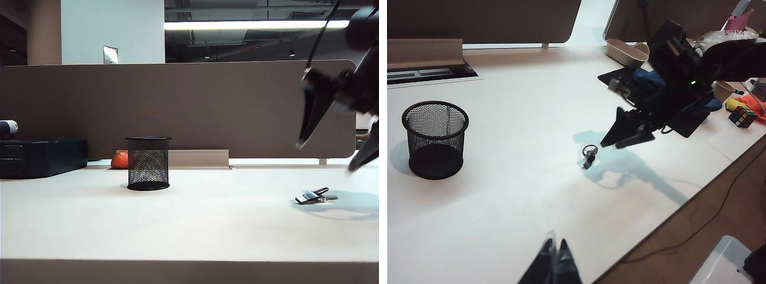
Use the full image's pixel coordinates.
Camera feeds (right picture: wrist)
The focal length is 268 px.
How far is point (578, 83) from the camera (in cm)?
86.1
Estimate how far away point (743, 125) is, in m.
1.01
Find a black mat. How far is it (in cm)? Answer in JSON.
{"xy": [682, 121], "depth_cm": 88.7}
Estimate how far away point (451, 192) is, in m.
0.44
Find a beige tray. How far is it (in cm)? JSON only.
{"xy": [627, 51], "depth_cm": 115.5}
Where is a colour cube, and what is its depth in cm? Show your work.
Position in the image: (743, 115)
Edge pixels: (735, 109), (750, 124)
Apparent size = sqrt((750 - 735)**2 + (124 - 109)**2) = 21 px
Real size ~ 7.7 cm
Distance = focal length * real size / apparent size = 268 * 7.7 / 21 = 98.3 cm
